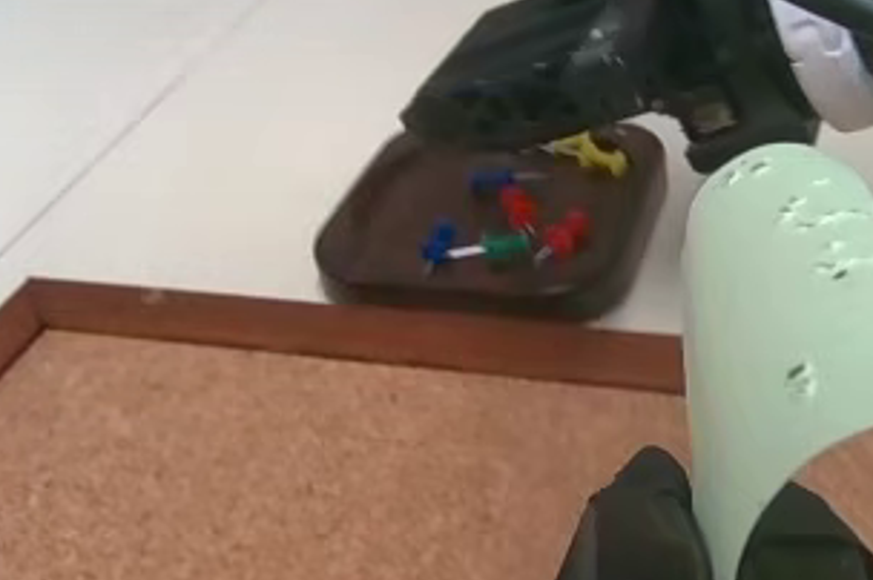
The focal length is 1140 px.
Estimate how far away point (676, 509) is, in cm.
8.0
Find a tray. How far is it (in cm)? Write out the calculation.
Pixel: (374, 242)
Endpoints: (325, 222), (656, 222)
Size in pixels = 656 - 325 = 331 px
Real size ≈ 9.4 cm
Distance from the camera = focal length × real size / size in pixels = 1140 × 9.4 / 331 = 32.4 cm
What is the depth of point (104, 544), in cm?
23.1
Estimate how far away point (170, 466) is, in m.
0.247
